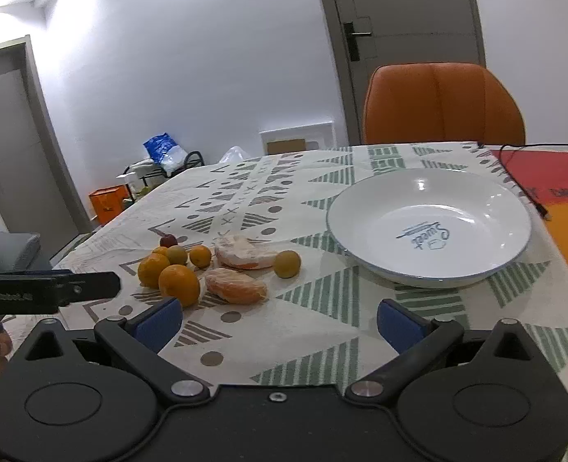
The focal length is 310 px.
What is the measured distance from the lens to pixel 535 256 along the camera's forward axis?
0.723ft

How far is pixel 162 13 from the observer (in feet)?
5.131

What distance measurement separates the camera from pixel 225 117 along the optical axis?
1886 mm

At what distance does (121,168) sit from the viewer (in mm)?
2306

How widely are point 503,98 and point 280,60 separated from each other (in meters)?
1.334

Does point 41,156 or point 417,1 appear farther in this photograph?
point 41,156

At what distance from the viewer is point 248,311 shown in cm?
26.2

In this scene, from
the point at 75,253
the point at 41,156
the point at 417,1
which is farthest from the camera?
the point at 41,156

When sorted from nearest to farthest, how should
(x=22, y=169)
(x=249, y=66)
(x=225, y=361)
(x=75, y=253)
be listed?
(x=225, y=361)
(x=75, y=253)
(x=249, y=66)
(x=22, y=169)

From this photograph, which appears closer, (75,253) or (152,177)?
(75,253)

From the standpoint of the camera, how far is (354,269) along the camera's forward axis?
0.280m

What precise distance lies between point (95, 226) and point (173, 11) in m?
2.058

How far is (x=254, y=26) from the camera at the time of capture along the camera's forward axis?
152.4cm

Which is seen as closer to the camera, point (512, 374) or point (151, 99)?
point (512, 374)

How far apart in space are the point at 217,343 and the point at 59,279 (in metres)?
0.133

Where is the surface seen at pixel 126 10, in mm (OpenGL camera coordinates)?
(-1135, 1595, -1572)

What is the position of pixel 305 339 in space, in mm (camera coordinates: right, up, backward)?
(16, -82, -222)

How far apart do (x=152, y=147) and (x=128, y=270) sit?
1.783 meters

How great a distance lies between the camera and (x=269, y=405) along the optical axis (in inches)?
2.08

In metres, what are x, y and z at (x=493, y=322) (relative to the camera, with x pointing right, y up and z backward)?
(0.158, -0.070, -0.184)

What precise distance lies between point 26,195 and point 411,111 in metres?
2.846

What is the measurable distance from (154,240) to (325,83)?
5.078ft

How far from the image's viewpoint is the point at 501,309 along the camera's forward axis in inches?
7.53
